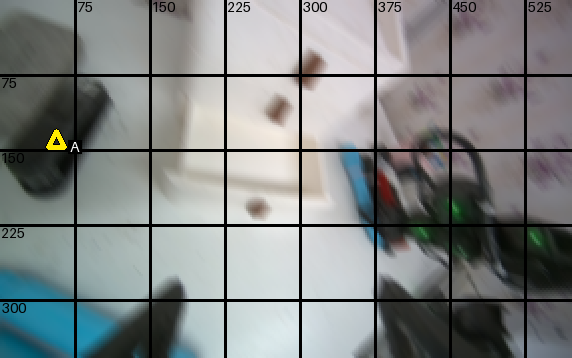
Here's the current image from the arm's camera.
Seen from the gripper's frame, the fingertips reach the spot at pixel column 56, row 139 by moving 246mm to the left, 23mm up and 149mm forward.
